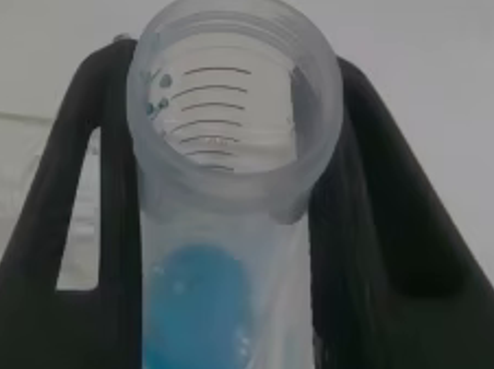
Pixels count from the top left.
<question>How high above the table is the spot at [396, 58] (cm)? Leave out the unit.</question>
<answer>0.0</answer>
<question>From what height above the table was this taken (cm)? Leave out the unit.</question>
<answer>23.1</answer>
